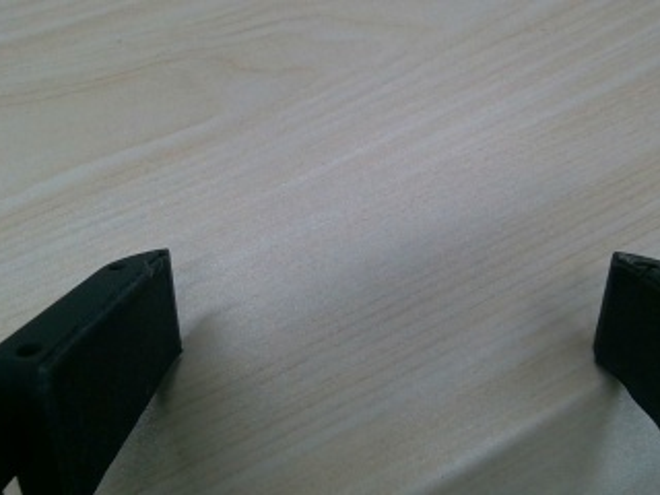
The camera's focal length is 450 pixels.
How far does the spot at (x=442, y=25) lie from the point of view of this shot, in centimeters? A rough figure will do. Roughly 14 centimeters
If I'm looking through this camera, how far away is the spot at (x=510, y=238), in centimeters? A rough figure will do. Roughly 11 centimeters
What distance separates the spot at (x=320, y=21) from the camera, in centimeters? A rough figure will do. Roughly 15 centimeters
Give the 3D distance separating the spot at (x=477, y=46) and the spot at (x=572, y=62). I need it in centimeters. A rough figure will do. Roughly 3 centimeters
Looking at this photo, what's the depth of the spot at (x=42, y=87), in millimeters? Roughly 140 millimeters
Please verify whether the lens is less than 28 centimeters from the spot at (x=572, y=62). Yes
